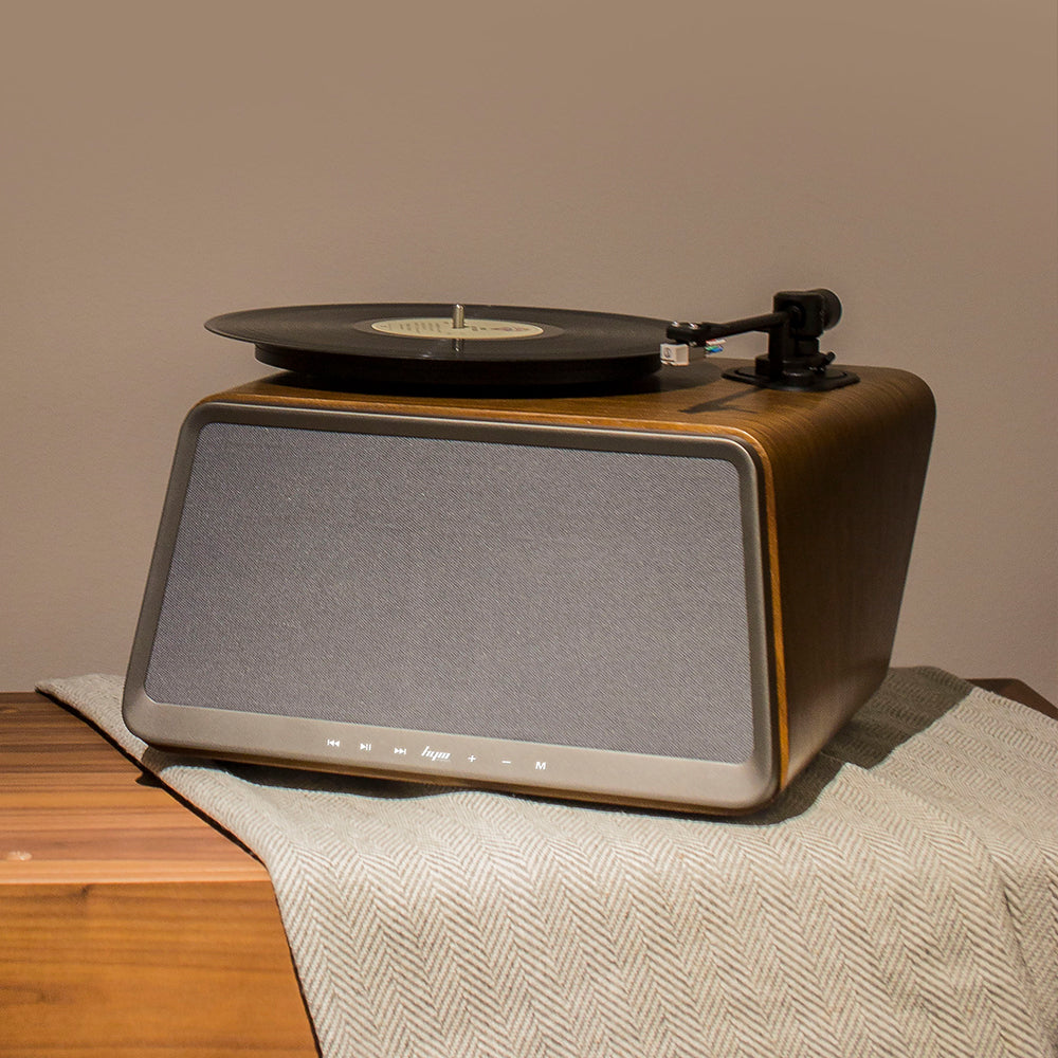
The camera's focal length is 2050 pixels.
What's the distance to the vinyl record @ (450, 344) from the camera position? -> The vinyl record @ (450, 344) has a depth from the camera of 1190 millimetres.
